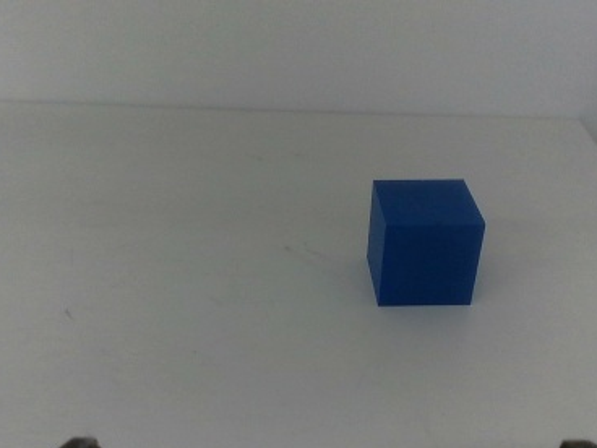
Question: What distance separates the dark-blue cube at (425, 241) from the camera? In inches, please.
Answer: 14.8

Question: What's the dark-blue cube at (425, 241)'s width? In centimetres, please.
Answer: 6.1

